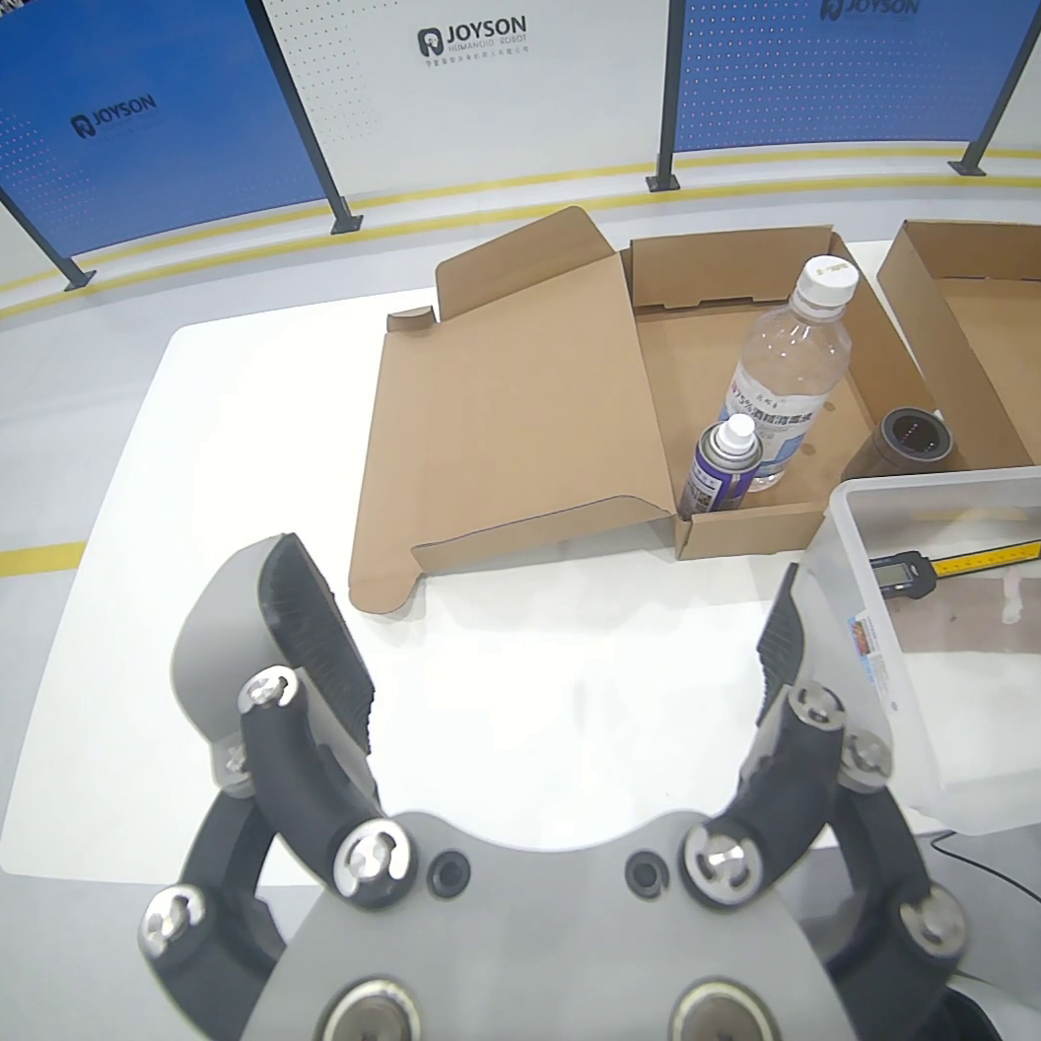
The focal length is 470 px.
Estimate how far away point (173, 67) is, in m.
1.604
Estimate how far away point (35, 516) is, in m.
1.524
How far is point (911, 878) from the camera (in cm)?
6.6
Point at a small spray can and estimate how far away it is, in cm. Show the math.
Location: (729, 450)
Edges: (694, 460), (752, 478)
Size in pixels = sqrt((752 - 694)^2 + (478 - 460)^2) = 61 px
Actual size: about 4.1 cm
Distance from the camera = focal length * actual size / size in pixels = 470 * 4.1 / 61 = 31.6 cm
